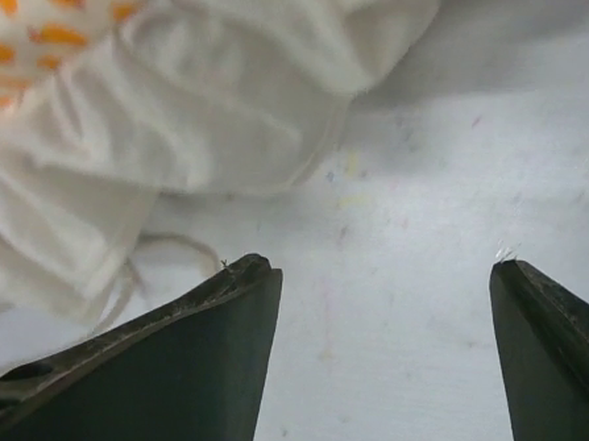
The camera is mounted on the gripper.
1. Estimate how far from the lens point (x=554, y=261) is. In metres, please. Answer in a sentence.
Along the camera's viewing axis, point (x=554, y=261) is 0.255 m out.
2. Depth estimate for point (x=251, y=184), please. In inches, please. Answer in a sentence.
In this image, the depth of point (x=251, y=184) is roughly 9.1 in.
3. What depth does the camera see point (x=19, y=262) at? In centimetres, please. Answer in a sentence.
Along the camera's viewing axis, point (x=19, y=262) is 26.5 cm out.
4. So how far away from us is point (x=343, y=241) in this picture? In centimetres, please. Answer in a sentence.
The camera sees point (x=343, y=241) at a depth of 31.7 cm.
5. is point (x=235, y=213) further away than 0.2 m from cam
yes
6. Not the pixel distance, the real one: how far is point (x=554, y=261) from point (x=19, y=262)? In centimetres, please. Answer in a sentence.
distance from point (x=554, y=261) to point (x=19, y=262) is roughly 23.7 cm
